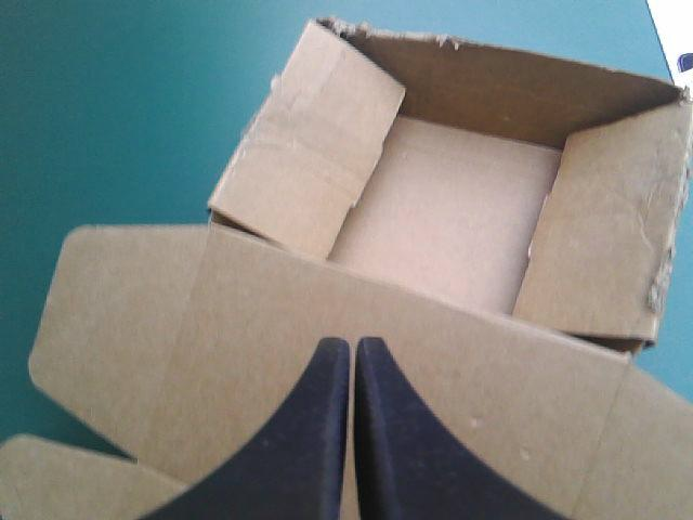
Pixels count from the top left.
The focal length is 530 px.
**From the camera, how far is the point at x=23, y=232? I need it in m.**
0.468

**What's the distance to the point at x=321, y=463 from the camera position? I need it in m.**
0.072

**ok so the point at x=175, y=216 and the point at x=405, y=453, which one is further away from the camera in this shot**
point at x=175, y=216

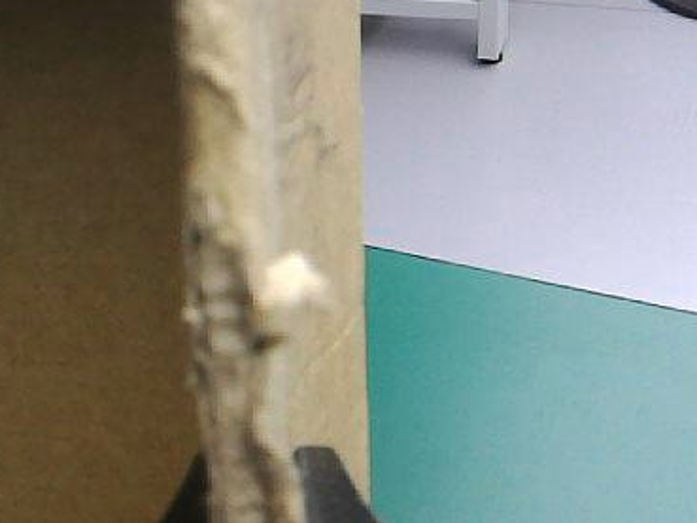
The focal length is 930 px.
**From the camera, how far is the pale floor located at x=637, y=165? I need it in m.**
2.006

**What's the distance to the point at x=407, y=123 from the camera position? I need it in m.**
2.163

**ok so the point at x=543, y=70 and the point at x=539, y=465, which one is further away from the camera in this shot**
point at x=543, y=70

